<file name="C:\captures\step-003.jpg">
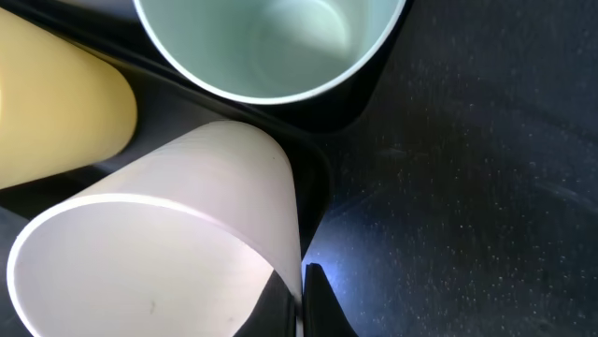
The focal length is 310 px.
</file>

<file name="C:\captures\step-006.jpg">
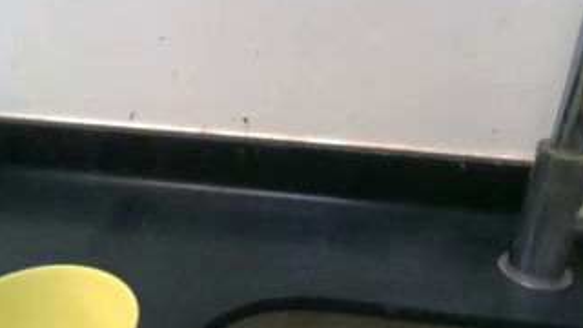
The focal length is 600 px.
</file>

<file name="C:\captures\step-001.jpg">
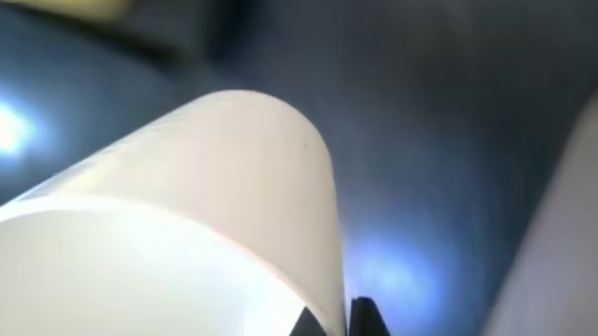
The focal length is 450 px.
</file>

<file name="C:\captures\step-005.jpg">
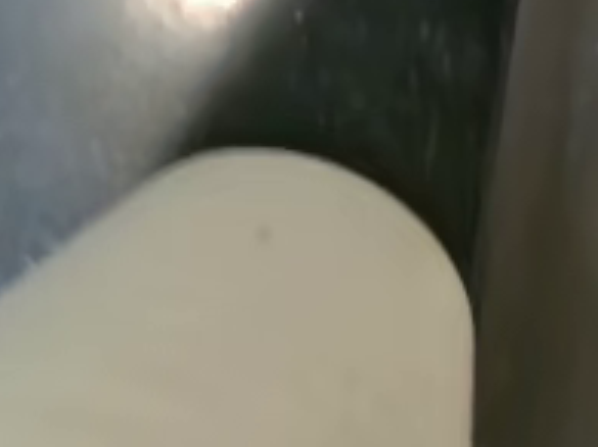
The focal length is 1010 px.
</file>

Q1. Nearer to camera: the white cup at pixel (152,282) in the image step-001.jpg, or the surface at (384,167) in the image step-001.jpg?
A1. the white cup at pixel (152,282) in the image step-001.jpg

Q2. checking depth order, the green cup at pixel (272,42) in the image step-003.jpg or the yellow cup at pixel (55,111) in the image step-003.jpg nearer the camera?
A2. the yellow cup

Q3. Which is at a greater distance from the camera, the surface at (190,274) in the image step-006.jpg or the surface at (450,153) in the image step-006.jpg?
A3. the surface at (450,153) in the image step-006.jpg

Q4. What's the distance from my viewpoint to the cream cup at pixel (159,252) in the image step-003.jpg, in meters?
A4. about 0.118 meters

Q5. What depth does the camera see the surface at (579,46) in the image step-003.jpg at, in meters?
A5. about 0.146 meters

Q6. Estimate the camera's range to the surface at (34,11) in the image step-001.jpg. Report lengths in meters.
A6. about 0.402 meters

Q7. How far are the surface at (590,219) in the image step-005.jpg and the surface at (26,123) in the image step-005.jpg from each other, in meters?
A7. about 0.083 meters

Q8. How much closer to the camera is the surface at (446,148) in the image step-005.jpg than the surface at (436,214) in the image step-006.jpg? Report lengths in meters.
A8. 0.345 meters

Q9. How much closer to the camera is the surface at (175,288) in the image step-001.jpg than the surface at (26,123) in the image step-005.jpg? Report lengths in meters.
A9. 0.036 meters

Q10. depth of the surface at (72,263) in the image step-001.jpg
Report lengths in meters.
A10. about 0.102 meters

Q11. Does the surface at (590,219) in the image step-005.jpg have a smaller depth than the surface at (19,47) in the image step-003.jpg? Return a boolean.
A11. false

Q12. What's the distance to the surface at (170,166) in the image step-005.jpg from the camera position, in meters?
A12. about 0.155 meters

